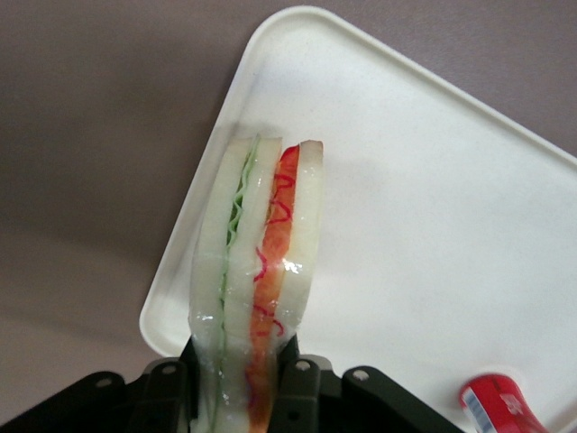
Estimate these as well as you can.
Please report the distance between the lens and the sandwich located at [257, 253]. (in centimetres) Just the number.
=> 12.5
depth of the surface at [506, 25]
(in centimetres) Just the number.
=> 19.6
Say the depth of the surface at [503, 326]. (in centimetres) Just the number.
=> 27.8
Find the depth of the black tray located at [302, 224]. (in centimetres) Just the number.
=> no black tray in this image
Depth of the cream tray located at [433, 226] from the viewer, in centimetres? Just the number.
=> 24.4
